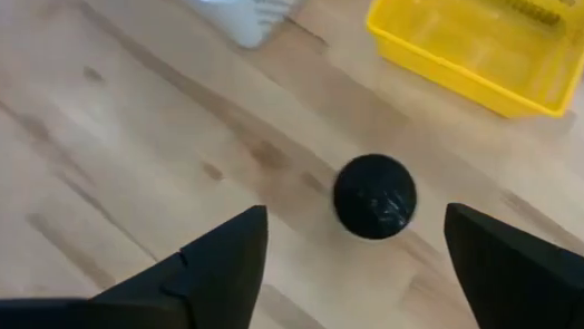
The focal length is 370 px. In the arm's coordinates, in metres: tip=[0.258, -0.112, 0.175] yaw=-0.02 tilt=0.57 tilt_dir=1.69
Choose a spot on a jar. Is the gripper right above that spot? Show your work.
Jar: pixel (375, 195)
Going straight down, the gripper lands at: (365, 230)
Gap right in the picture ≈ 0.005 m
Gap up in the picture ≈ 0.017 m
Picture right, in the arm's axes = (cos(yaw), sin(yaw)) = (cos(-0.02), sin(-0.02)) = (1.000, -0.020)
Picture up, in the arm's axes = (-sin(yaw), cos(yaw)) = (0.020, 1.000)
Move = gap right × picture right + gap up × picture up = 0.005 × (1.000, -0.020) + 0.017 × (0.020, 1.000) = (0.005, 0.017) m
Target = tip + move = (0.258, -0.112) + (0.005, 0.017) = (0.263, -0.095) m
Distance to move = √(0.005² + 0.017²) = 0.018 m
Lined up (within 0.02 m)? 0.018 < 0.02, so yes
